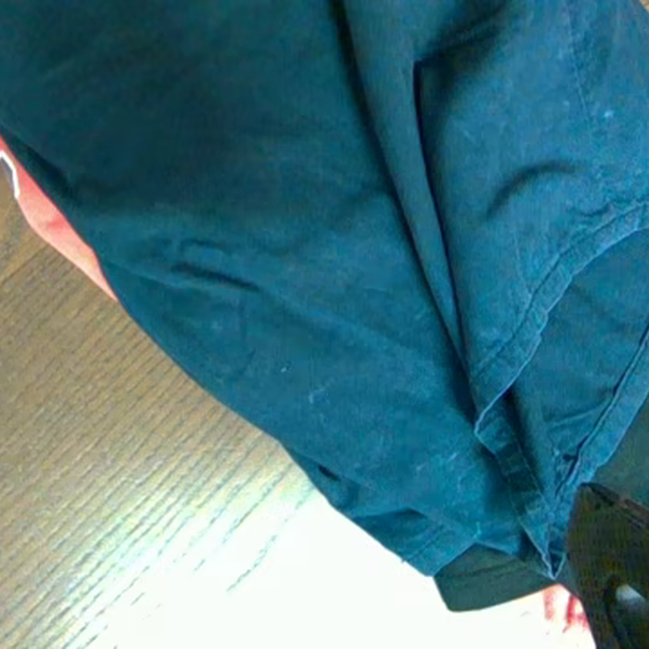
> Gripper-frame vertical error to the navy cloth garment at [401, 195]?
24 mm up.
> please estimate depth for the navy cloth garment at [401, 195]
Around 216 mm.
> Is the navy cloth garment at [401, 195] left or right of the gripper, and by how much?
46 mm right.
